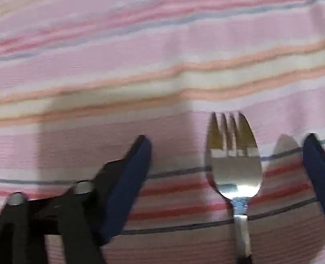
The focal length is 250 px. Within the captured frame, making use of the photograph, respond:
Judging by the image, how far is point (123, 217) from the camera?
0.088 meters

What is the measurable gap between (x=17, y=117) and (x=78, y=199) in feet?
0.380

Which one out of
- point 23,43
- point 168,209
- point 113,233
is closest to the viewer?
point 113,233

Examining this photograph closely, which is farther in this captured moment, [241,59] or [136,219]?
[241,59]

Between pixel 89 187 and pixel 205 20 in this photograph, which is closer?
pixel 89 187

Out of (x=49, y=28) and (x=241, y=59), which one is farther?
(x=49, y=28)

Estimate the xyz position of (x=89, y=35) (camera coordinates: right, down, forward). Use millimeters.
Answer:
(-60, -71, 180)

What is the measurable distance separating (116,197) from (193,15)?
14.1cm

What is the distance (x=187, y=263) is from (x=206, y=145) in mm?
63

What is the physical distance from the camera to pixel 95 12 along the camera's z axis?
19.0 cm

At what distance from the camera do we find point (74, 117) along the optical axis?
153 mm

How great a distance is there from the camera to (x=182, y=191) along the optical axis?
0.406ft

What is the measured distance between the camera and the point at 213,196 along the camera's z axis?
12.0 cm

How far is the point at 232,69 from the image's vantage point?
0.145 meters

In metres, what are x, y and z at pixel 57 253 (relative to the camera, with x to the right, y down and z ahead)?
(-0.063, 0.072, 0.122)

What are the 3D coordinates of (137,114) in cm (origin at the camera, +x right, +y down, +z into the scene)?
(-1.5, -1.0, 14.6)

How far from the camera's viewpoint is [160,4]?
0.179 meters

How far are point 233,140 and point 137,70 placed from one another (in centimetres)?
7.6

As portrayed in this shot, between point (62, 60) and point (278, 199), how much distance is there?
170mm

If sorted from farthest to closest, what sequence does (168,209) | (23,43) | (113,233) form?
(23,43)
(168,209)
(113,233)

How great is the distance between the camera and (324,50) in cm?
13.5

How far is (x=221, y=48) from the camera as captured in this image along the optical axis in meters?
0.153

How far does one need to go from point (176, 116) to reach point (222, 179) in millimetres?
44
